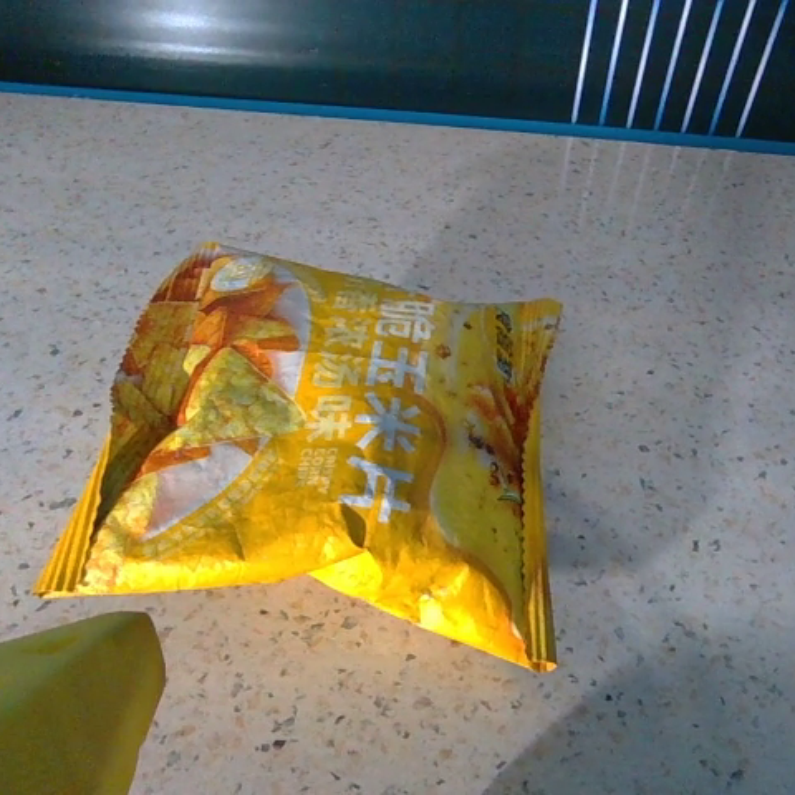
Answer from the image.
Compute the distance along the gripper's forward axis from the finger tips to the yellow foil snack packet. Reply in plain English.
Ignoring sideways offset, the yellow foil snack packet is ahead of the fingertips along the approach axis by 76 mm.
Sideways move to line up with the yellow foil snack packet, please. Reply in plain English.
The left/right displacement of the yellow foil snack packet relative to the tool tip is 37 mm to the left.
